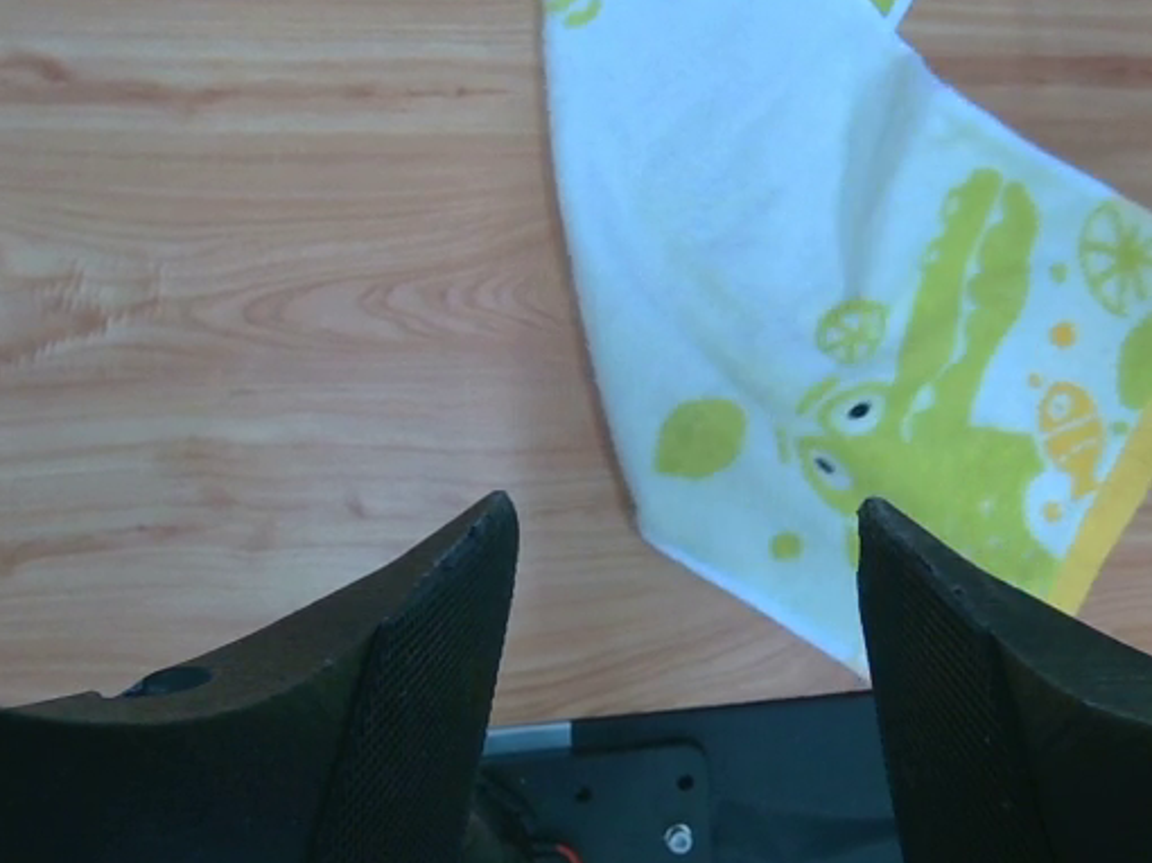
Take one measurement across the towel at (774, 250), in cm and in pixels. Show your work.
True size ~ 22.5 cm
Edge pixels: (579, 289), (1102, 185)
Size in the image = sqrt((1102 - 579)**2 + (289 - 185)**2) = 533 px
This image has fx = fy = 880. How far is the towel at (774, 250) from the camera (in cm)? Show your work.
Depth = focal length * true size / size in the image = 880 * 22.5 / 533 = 37.1 cm
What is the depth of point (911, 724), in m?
0.111
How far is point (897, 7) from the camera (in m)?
0.376
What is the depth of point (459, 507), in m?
0.343
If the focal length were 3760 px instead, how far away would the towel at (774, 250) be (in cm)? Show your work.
Depth = focal length * true size / size in the image = 3760 * 22.5 / 533 = 158.7 cm
